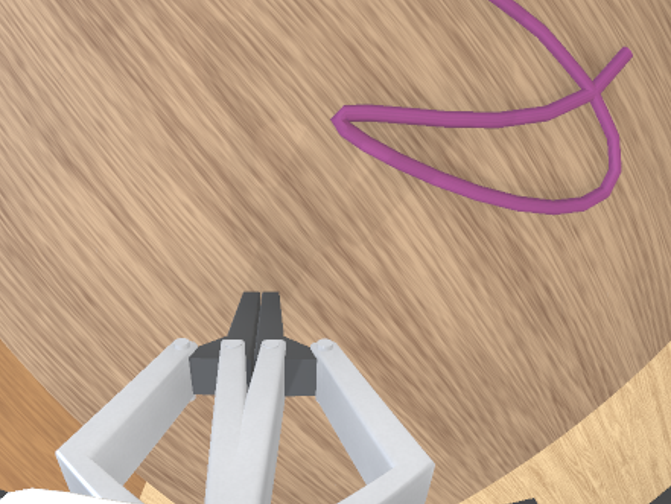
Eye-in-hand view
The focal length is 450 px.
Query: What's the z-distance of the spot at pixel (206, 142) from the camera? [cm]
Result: 15.1 cm.
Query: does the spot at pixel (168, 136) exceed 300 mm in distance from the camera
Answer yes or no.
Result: No.
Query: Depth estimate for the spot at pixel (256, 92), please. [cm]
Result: 14.7 cm.
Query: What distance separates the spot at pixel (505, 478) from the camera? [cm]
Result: 148.7 cm.
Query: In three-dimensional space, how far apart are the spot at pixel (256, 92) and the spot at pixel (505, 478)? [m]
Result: 1.772 m.
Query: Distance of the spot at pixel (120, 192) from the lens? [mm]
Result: 155 mm.
